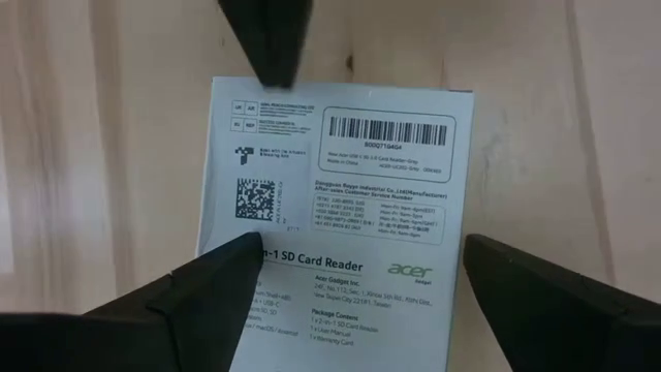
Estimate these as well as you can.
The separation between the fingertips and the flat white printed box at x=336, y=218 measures 1.3 centimeters.
